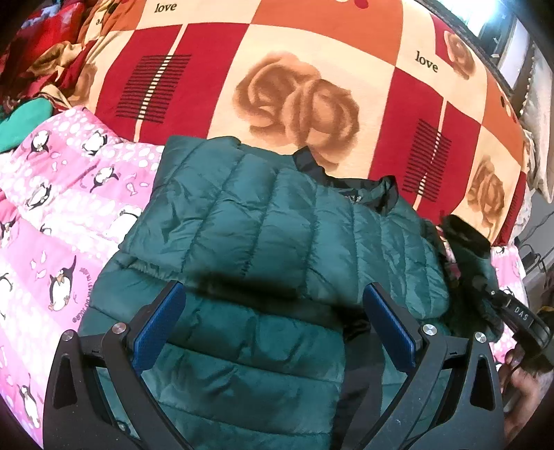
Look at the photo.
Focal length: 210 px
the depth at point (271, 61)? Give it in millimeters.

261 mm.

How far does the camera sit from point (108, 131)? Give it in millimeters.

271 mm.

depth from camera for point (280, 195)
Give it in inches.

9 in.

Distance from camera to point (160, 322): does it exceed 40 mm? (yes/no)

Yes.

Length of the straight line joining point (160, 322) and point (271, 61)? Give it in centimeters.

36 cm.

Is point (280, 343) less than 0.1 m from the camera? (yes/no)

No.

